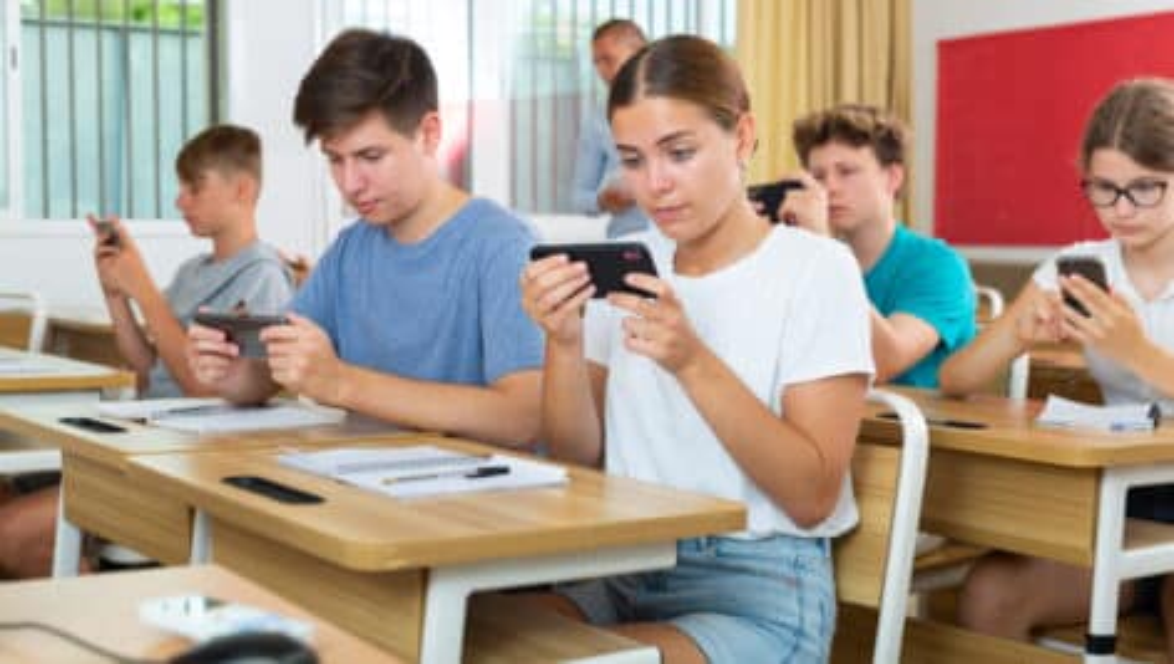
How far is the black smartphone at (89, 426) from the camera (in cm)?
221.7
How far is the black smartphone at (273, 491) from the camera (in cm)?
167.6
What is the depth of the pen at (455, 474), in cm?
175.0
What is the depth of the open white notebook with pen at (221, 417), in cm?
236.5
